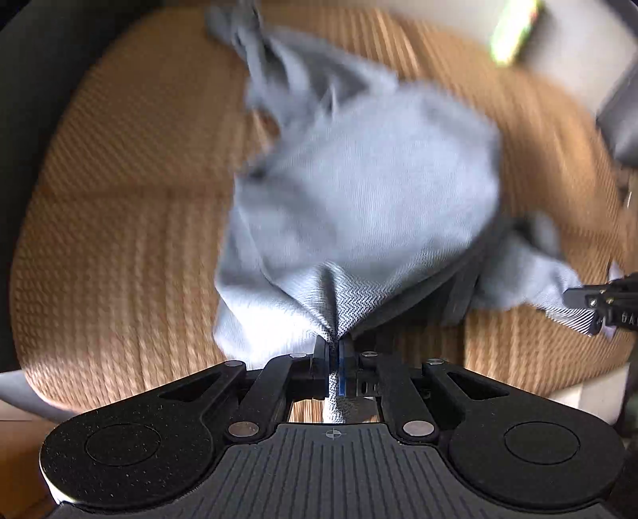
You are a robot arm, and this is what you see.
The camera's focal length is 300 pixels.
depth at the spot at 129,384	213 mm
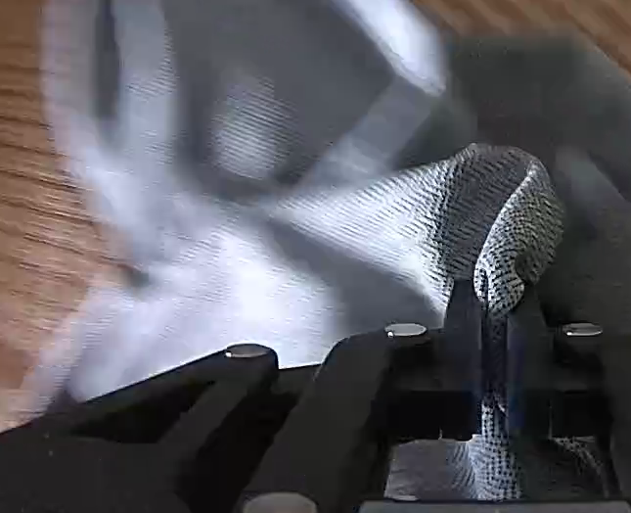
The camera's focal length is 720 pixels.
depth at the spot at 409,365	96 mm
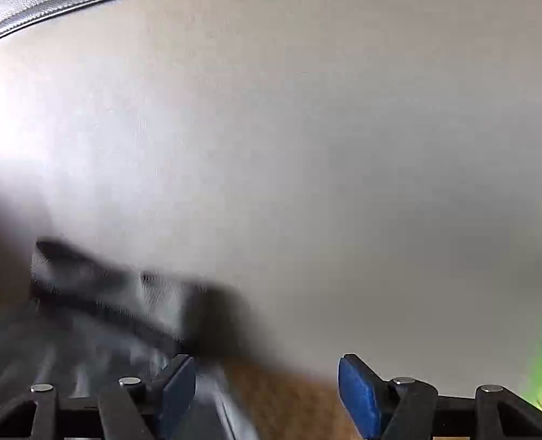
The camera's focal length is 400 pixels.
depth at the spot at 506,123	198 mm
